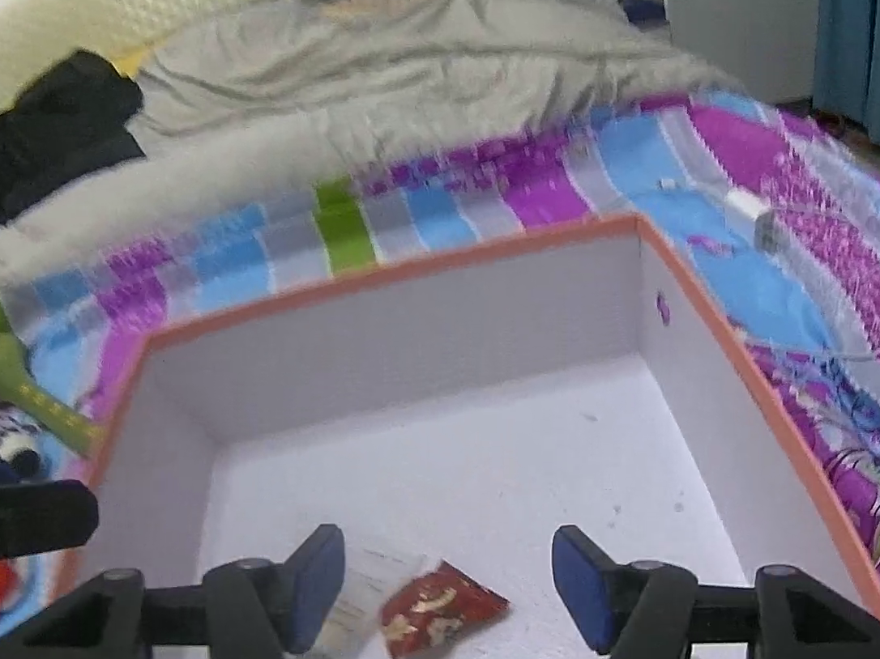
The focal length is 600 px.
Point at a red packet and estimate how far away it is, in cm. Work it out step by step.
Position in the image: (431, 608)
Opposite edges: (383, 632), (479, 584)
Size in the image = sqrt((479 - 383)^2 + (632 - 584)^2) = 107 px
True size: about 5.6 cm
Depth = focal length * true size / size in the image = 600 * 5.6 / 107 = 31.4 cm
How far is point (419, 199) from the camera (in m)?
0.599
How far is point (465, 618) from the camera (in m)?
0.293
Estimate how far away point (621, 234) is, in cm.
35.2
